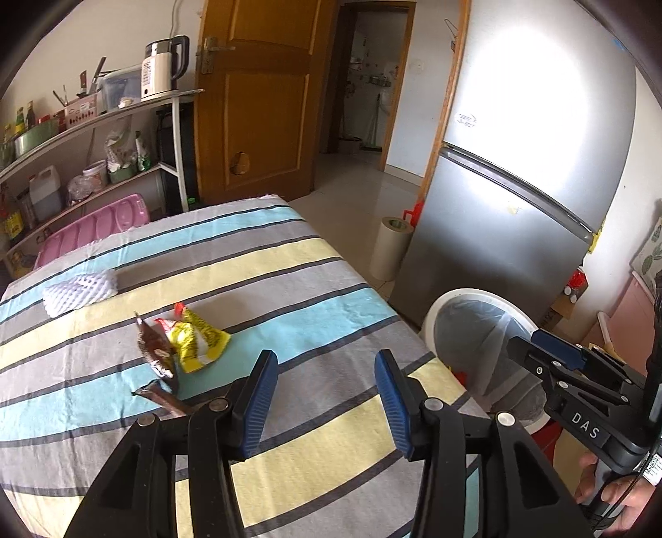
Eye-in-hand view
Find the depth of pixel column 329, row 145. 259.2 cm
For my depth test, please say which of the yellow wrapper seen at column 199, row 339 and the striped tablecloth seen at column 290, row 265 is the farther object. the striped tablecloth
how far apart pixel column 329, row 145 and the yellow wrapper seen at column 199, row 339 295.1 cm
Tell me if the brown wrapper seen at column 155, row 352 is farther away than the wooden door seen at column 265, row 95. no
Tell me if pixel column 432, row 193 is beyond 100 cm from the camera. no
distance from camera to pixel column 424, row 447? 6.2 cm
